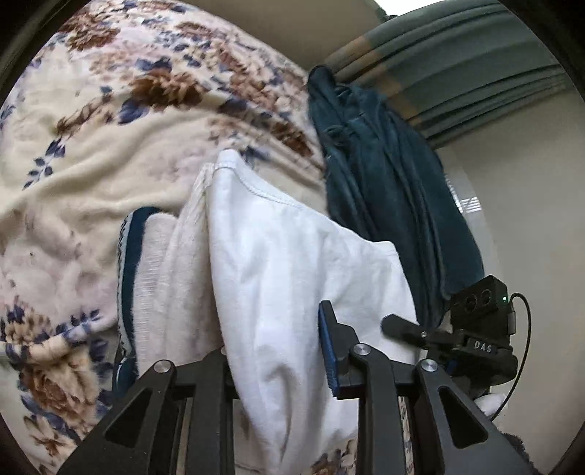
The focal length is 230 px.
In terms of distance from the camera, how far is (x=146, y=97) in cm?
23.4

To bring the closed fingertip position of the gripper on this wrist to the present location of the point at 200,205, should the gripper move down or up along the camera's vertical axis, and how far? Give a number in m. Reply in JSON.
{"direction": "up", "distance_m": 0.058}

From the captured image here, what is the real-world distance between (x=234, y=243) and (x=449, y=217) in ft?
2.16

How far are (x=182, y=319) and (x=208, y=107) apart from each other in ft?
1.26

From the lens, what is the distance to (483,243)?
2.854ft

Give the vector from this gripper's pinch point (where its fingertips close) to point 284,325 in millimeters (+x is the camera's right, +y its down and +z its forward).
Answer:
(-5, -1, -38)

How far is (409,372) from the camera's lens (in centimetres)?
6.8

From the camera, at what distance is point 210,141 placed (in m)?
0.32

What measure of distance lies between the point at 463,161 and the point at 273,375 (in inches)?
61.15

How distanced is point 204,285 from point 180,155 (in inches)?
10.20

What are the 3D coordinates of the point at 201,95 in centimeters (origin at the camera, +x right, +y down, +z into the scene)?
(-17.4, -27.8, 30.8)

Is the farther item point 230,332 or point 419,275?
point 419,275

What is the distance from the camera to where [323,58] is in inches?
31.04

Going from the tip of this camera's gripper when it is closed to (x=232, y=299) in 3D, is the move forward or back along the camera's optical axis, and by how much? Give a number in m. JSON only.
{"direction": "back", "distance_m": 0.048}

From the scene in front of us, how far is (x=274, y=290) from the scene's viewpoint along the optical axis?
0.10m

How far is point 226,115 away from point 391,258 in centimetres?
37.5

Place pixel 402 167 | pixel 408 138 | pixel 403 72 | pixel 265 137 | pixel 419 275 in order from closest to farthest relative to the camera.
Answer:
1. pixel 265 137
2. pixel 419 275
3. pixel 402 167
4. pixel 408 138
5. pixel 403 72

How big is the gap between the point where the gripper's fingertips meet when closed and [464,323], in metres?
0.17

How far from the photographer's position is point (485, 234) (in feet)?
2.87

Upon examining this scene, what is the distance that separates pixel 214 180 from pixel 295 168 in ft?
1.24

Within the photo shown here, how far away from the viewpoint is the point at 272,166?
0.41 metres

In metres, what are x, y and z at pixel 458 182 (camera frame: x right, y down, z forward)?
(0.962, -0.384, 1.027)

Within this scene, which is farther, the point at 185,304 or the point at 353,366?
the point at 185,304

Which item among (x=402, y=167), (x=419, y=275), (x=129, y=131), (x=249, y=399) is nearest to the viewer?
(x=249, y=399)

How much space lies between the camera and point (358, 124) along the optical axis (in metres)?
0.56

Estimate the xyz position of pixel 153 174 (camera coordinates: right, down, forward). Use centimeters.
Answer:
(-18.5, -9.4, 23.4)
